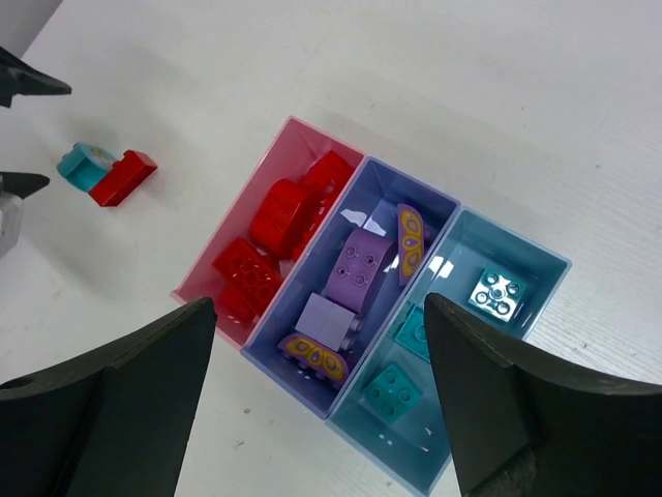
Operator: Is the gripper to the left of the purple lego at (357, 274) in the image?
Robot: Yes.
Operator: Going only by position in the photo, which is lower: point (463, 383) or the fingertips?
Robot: Point (463, 383) is lower in the photo.
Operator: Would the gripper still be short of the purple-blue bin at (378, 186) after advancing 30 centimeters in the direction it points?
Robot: No.
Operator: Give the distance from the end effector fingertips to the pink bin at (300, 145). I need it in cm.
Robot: Roughly 22.0 centimeters.
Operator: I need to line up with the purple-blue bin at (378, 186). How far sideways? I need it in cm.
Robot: It comes to 4.2 centimeters right.
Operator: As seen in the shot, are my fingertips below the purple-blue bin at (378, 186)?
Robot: Yes.
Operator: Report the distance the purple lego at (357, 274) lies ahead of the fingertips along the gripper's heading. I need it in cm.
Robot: Still 9.8 centimeters.
